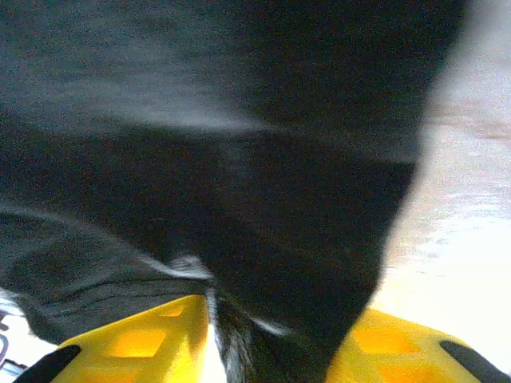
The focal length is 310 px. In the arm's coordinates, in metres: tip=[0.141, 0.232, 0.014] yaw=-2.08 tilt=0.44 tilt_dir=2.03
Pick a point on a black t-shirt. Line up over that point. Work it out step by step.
Black t-shirt: pixel (263, 239)
Spot straight below the gripper: (256, 310)
Error right in the picture: about 0.000 m
Error up in the picture: about 0.029 m
Picture right, in the arm's axes = (cos(yaw), sin(yaw)) = (cos(-2.08), sin(-2.08)) = (-0.487, -0.873)
Picture up, in the arm's axes = (-sin(yaw), cos(yaw)) = (0.873, -0.487)
Move = error right * picture right + error up * picture up = 0.000 * (-0.487, -0.873) + 0.029 * (0.873, -0.487) = (0.025, -0.014) m
New position = tip + move = (0.141, 0.232) + (0.025, -0.014) = (0.166, 0.218) m
Length of the move = sqrt(0.025^2 + (-0.014)^2) = 0.029 m
Lined up already (within 0.02 m)? 0.029 >= 0.02, so no
